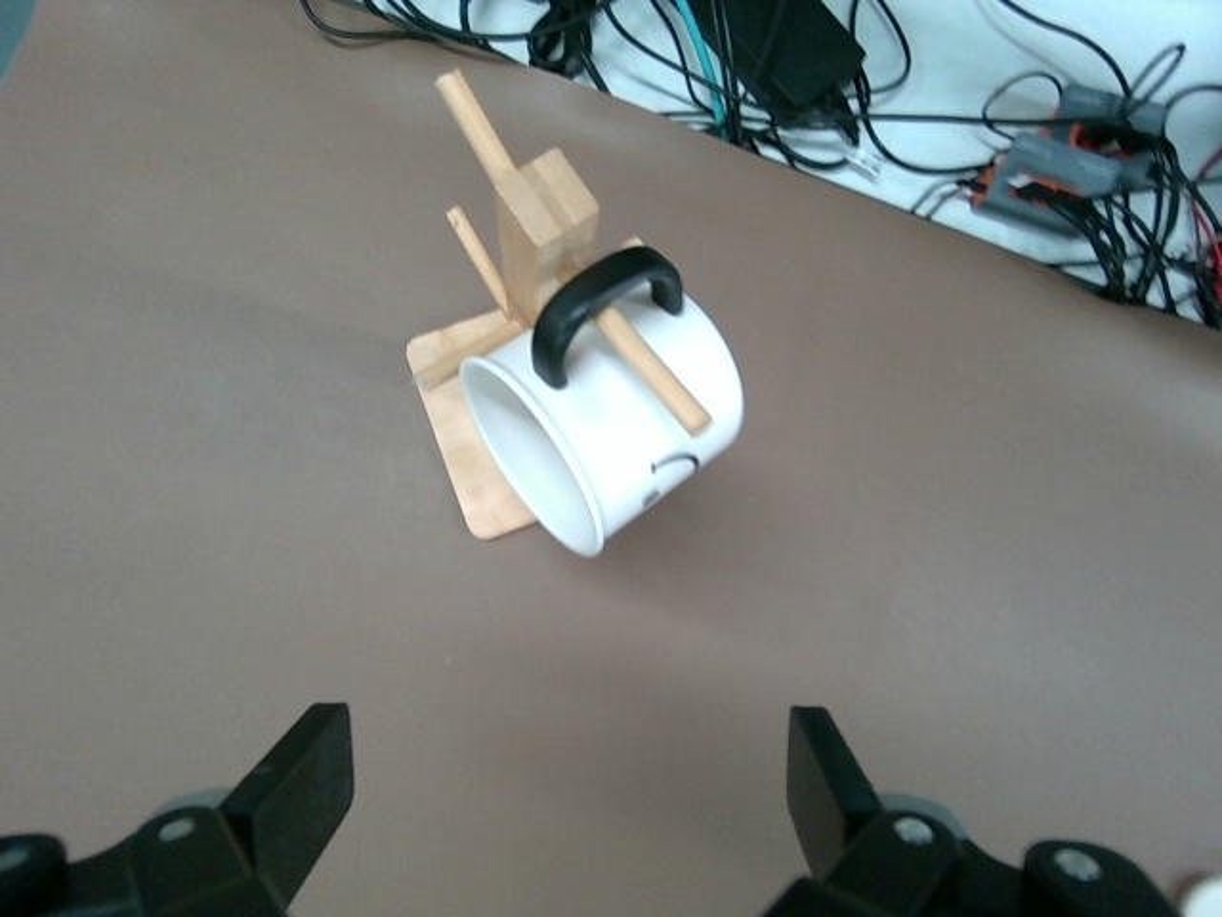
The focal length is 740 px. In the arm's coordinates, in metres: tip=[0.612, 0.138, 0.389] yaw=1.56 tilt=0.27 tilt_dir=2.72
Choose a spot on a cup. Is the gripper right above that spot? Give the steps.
Cup: at (631, 432)
Where the gripper would land: (548, 634)
Error right in the image: about 0.028 m
Error up in the image: about 0.091 m
Image right, in the arm's axes = (cos(yaw), sin(yaw)) = (cos(1.56), sin(1.56)) = (0.011, 1.000)
Image up, in the arm's axes = (-sin(yaw), cos(yaw)) = (-1.000, 0.011)
Move = error right * image right + error up * image up = 0.028 * (0.011, 1.000) + 0.091 * (-1.000, 0.011) = (-0.091, 0.029) m
Target = tip + move = (0.612, 0.138) + (-0.091, 0.029) = (0.521, 0.167) m
Length of the move = sqrt((-0.091)^2 + 0.029^2) = 0.096 m
Lined up (within 0.02 m)? 0.096 >= 0.02, so no
